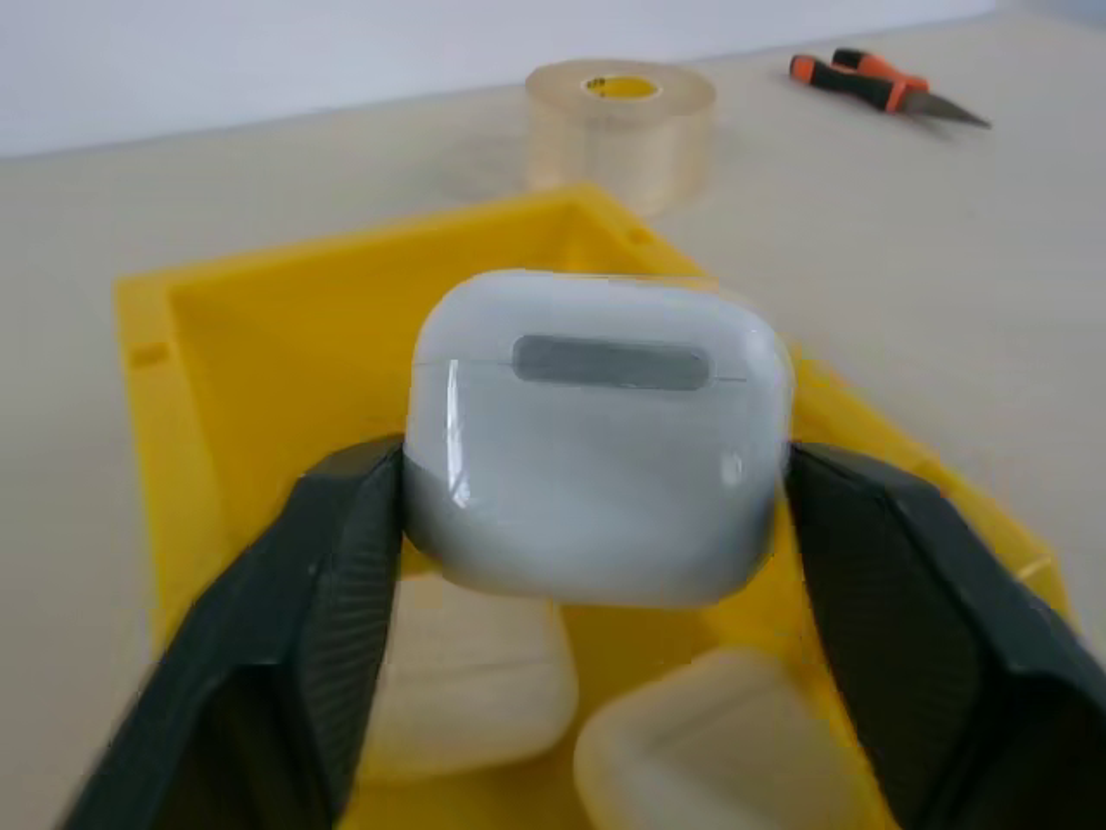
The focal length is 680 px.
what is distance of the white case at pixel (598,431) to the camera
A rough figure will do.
Depth: 9 centimetres.
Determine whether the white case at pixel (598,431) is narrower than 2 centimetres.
No.
